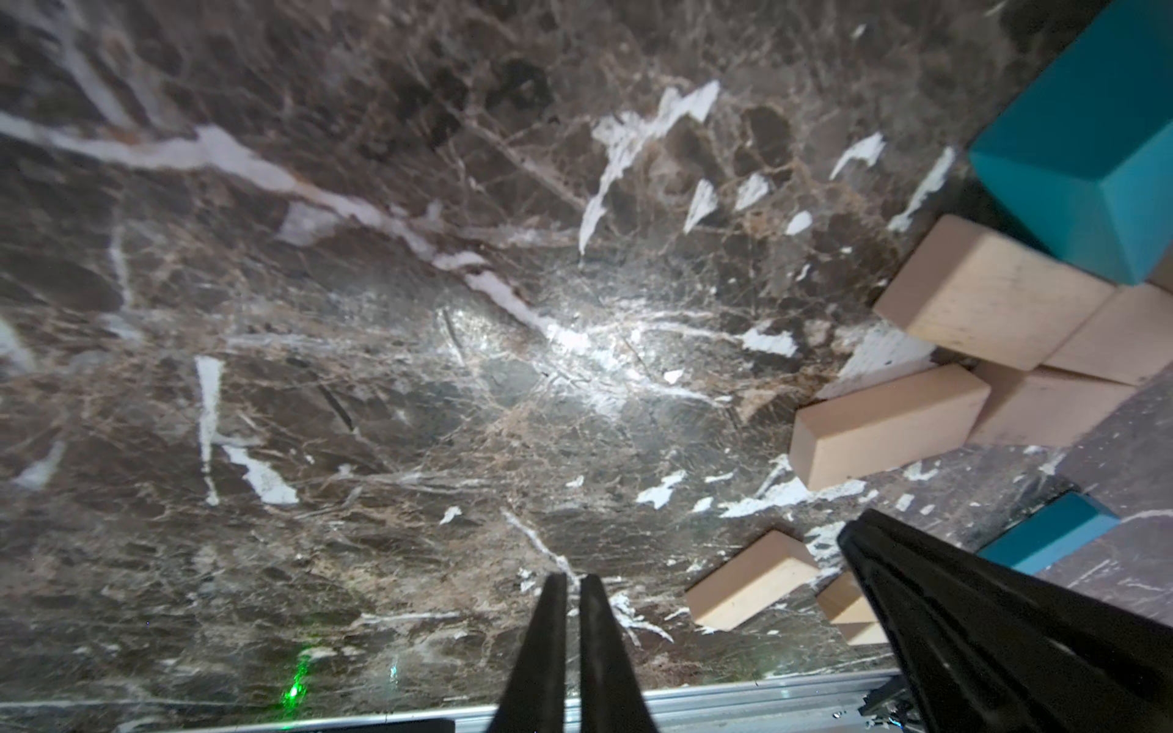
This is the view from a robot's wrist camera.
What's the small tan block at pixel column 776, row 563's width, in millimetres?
30
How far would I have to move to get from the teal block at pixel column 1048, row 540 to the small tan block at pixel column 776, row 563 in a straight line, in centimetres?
17.0
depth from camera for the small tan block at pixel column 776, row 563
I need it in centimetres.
18.4
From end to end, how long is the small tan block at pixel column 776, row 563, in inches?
2.5
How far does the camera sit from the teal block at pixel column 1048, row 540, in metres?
0.221
